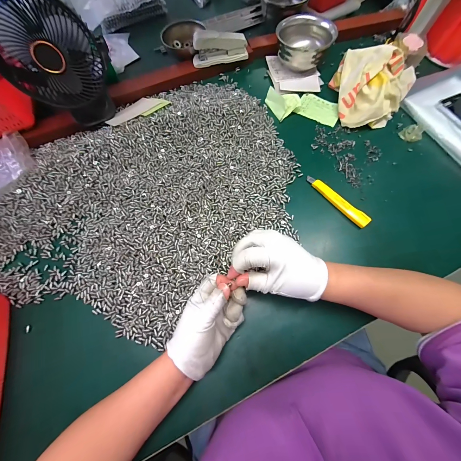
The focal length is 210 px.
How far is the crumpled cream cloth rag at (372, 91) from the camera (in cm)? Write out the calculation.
Edge pixels: (328, 84), (413, 84)
Physical size parallel to the image plane ≈ 17.1 cm
Size in pixels = 413 - 328 = 85 px
Depth = focal length · physical size / size in pixels = 210 · 17.1 / 85 = 42.2 cm
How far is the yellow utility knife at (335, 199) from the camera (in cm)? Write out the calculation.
Edge pixels: (306, 176), (367, 224)
Physical size parallel to the image plane ≈ 13.9 cm
Size in pixels = √((367 - 306)² + (224 - 176)²) = 78 px
Depth = focal length · physical size / size in pixels = 210 · 13.9 / 78 = 37.4 cm
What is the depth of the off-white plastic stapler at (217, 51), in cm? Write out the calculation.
Edge pixels: (193, 45), (247, 45)
Physical size parallel to the image plane ≈ 12.1 cm
Size in pixels = 247 - 193 = 54 px
Depth = focal length · physical size / size in pixels = 210 · 12.1 / 54 = 47.1 cm
